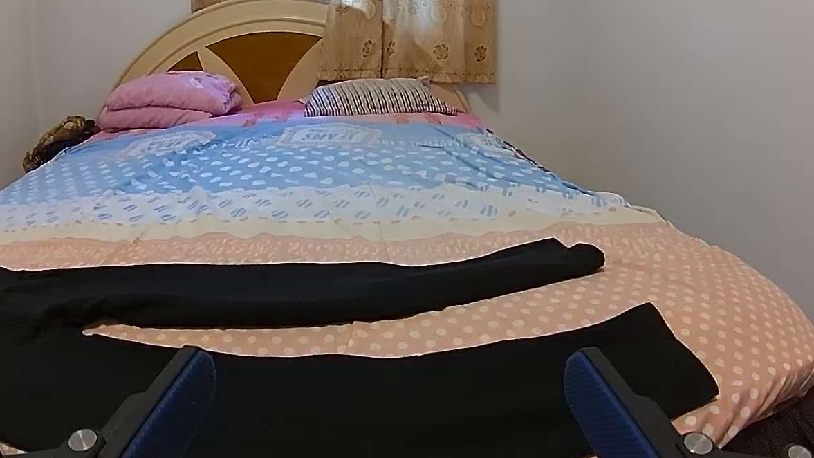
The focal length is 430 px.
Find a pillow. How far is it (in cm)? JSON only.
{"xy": [362, 95], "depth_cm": 168.9}
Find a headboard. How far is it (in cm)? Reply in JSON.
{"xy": [262, 42], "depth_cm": 184.2}
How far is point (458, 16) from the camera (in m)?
1.88
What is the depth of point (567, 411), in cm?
27.9
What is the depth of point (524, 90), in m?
2.08
